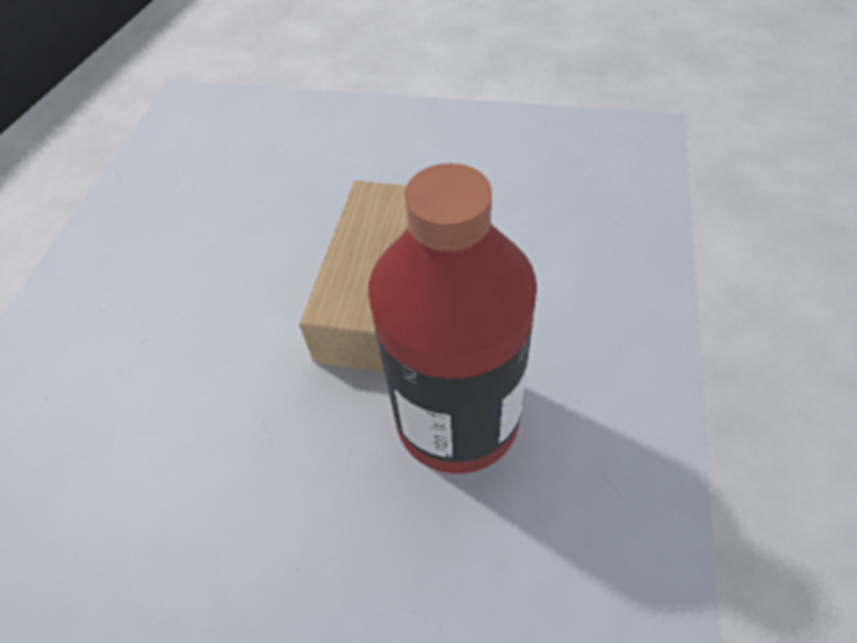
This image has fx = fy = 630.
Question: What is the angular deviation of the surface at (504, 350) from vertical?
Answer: 1 deg.

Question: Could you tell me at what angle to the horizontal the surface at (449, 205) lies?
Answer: 0 deg.

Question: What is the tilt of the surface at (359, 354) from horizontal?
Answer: 90 deg.

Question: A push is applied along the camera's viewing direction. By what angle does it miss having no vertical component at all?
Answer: 54 deg.

